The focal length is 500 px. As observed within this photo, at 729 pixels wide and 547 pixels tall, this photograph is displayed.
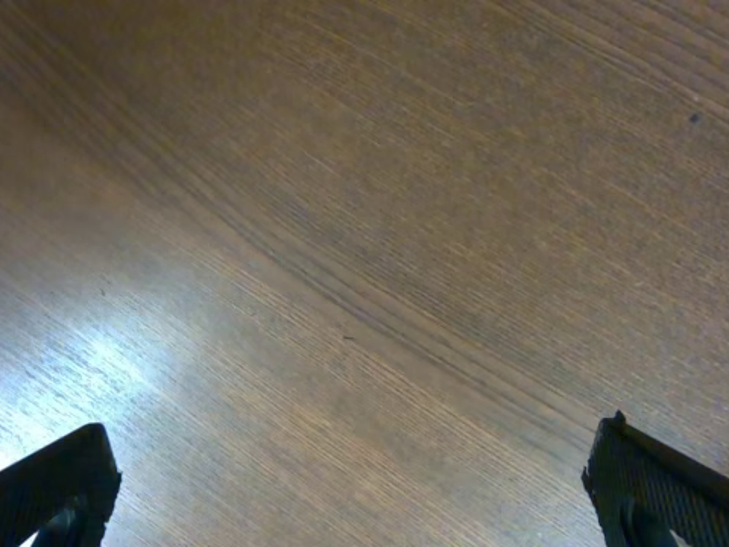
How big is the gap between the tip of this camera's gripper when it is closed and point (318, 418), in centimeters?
18.7

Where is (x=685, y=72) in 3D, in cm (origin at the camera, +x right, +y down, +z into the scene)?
(14.2, -8.9, 21.9)

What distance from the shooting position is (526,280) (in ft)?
0.794

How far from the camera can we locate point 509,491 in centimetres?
25.4

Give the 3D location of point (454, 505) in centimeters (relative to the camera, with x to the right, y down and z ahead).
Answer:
(4.8, 12.3, 26.1)

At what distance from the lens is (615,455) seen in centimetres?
8.7

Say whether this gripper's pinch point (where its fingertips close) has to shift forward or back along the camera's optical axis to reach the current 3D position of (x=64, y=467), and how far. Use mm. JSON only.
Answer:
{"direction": "back", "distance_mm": 17}

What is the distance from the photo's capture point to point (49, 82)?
0.964 ft

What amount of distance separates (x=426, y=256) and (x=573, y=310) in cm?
7.5

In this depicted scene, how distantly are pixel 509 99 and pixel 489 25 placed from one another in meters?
0.037

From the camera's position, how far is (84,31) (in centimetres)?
28.5

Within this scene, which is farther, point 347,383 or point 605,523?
point 347,383

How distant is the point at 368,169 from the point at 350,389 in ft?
0.387

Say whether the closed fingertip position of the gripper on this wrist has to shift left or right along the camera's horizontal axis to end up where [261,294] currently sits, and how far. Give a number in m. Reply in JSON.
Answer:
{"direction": "left", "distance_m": 0.055}

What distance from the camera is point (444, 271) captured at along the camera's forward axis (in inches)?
9.86

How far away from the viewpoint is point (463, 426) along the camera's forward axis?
256 millimetres

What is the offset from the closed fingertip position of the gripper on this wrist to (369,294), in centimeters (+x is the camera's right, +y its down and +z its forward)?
(0.5, -2.3, 16.5)

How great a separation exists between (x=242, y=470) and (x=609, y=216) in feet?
0.794

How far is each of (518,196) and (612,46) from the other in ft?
0.256

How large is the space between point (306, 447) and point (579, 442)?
14.4 centimetres

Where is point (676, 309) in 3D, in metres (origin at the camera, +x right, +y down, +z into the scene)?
(0.144, 0.016, 0.228)

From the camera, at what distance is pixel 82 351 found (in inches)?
12.06

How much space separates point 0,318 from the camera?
319 millimetres

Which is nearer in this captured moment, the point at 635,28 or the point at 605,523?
the point at 605,523
